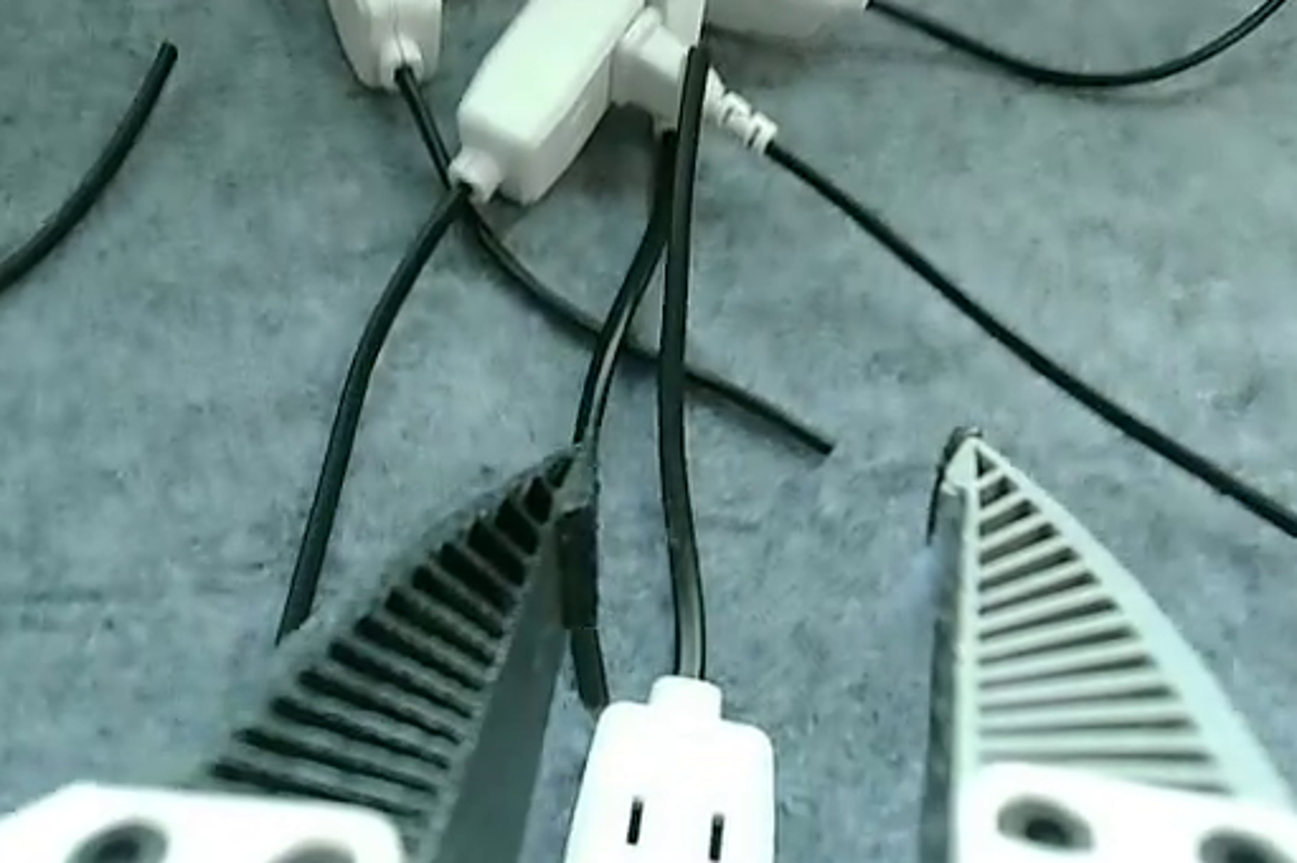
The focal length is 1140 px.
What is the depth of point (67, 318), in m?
0.23
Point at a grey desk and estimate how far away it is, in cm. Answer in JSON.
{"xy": [1277, 206], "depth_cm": 28.0}
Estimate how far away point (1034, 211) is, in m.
0.27
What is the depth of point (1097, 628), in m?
0.10
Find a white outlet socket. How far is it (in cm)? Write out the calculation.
Location: (671, 828)
Edge pixels: (579, 794), (772, 794)
Apparent span = 772 - 579 = 193 px
True span ~ 2.9 cm
Distance from the camera = focal length * true span / apparent span = 1140 * 2.9 / 193 = 17.1 cm
